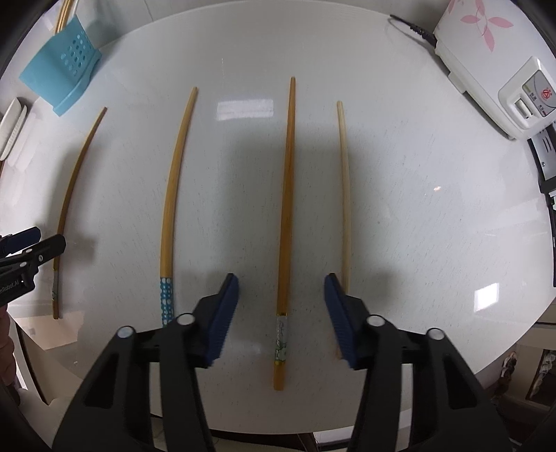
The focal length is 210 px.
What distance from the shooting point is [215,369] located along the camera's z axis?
0.12m

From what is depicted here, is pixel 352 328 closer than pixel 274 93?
Yes

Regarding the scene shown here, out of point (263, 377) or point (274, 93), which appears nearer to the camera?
point (263, 377)

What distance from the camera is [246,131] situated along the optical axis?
0.15 m

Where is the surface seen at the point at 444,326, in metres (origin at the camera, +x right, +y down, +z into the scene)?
(0.136, 0.083, 0.126)

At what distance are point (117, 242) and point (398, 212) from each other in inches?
8.57

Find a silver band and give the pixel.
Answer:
(281,332)

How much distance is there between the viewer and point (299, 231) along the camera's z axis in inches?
5.38

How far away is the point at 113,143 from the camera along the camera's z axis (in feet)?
0.48

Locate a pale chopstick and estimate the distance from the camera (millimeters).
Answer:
(346, 194), 141 millimeters

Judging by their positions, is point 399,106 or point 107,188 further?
point 399,106

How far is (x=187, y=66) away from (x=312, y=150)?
0.563ft

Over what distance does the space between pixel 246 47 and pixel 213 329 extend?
25.7cm

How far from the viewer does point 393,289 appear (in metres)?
0.13

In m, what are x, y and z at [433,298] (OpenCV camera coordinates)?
(0.118, 0.056, 0.130)

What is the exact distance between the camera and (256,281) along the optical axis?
130 millimetres

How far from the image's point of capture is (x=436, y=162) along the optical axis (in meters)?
0.15

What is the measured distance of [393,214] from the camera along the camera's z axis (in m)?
0.14

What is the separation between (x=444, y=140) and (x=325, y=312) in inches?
7.76
